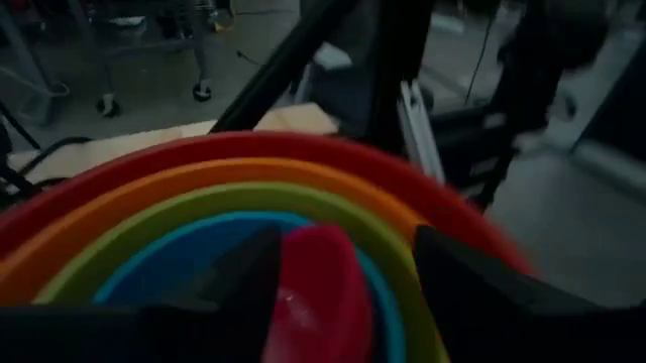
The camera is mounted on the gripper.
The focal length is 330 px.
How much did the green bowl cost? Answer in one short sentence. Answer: The photo can't show what the green bowl cost.
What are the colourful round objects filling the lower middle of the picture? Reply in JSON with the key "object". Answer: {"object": "bowls"}
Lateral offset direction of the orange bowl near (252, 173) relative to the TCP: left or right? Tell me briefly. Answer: I'm going with left.
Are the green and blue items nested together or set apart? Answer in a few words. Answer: nested together
